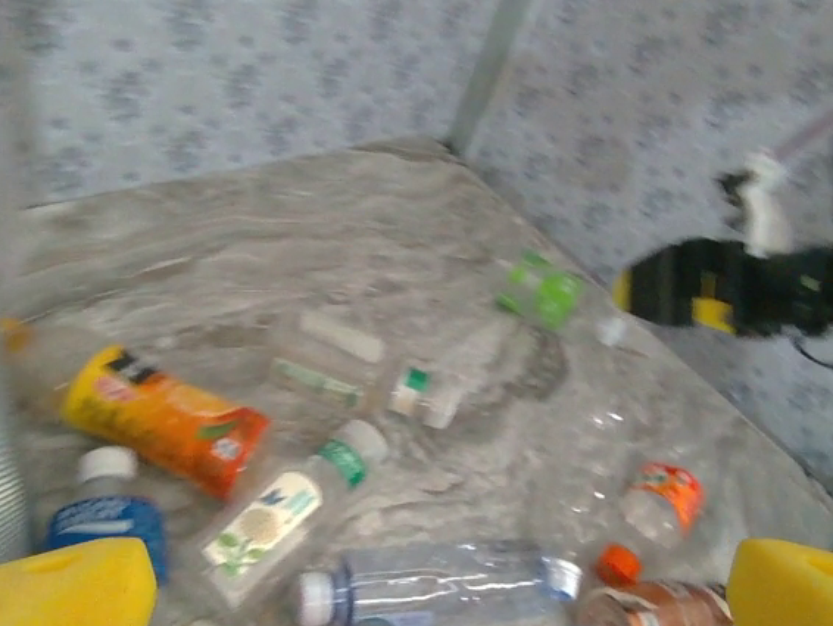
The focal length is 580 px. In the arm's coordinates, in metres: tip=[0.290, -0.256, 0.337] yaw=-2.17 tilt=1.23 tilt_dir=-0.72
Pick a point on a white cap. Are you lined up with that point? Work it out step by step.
White cap: pixel (108, 464)
Spot straight below the gripper: below the picture
Gap right in the picture: about -0.127 m
Gap up in the picture: about 0.156 m
Picture right, in the arm's axes = (cos(yaw), sin(yaw)) = (cos(-2.17), sin(-2.17)) = (-0.564, -0.826)
Picture up, in the arm's axes = (-sin(yaw), cos(yaw)) = (0.826, -0.564)
Move = gap right * picture right + gap up * picture up = -0.127 * (-0.564, -0.826) + 0.156 * (0.826, -0.564) = (0.200, 0.017) m
Target = tip + move = (0.290, -0.256) + (0.200, 0.017) = (0.490, -0.239) m
Length of the move = sqrt(0.200^2 + 0.017^2) = 0.201 m
Lined up (within 0.02 m)? 0.201 >= 0.02, so no
